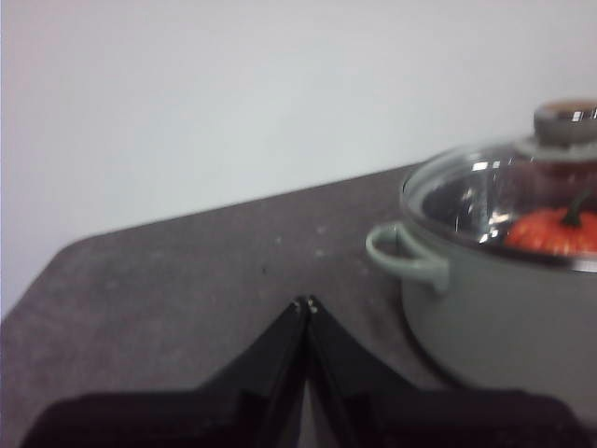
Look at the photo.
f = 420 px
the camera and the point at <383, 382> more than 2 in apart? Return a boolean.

true

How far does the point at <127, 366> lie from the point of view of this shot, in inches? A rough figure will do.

about 17 in

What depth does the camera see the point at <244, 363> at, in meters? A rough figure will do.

about 0.09 m

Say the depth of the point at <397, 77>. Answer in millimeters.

about 782 mm

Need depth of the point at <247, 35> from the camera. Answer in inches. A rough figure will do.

about 28 in

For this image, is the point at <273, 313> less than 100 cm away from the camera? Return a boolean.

true

